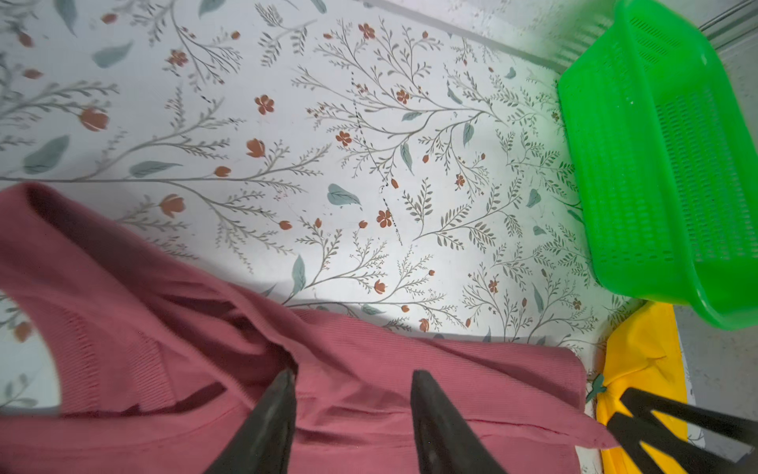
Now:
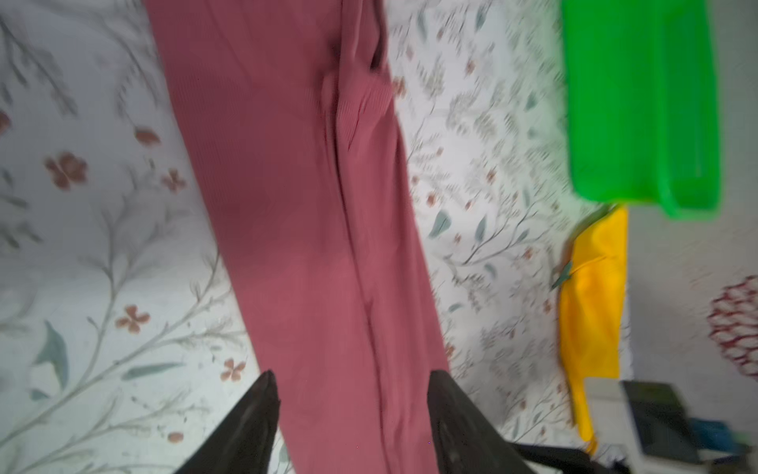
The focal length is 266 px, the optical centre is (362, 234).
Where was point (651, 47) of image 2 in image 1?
[662, 140]
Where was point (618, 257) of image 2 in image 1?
[667, 358]
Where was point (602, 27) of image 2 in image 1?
[605, 116]
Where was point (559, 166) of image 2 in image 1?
[576, 258]
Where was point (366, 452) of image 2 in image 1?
out of view
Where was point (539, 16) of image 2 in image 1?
[535, 112]
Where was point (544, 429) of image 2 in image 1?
out of view
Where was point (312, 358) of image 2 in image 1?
out of view
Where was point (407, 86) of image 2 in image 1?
[394, 213]
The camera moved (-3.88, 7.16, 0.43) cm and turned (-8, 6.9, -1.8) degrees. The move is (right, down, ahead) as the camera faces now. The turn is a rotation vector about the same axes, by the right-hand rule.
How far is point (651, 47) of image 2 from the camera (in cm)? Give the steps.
Match in image 1: (662, 140)
Lens distortion: small, but non-square pixels can throw off triangulation
Estimated depth ~ 29.9 cm
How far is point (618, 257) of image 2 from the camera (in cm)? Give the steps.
Match in image 1: (667, 358)
Lens distortion: small, but non-square pixels can throw off triangulation
Estimated depth ~ 37.2 cm
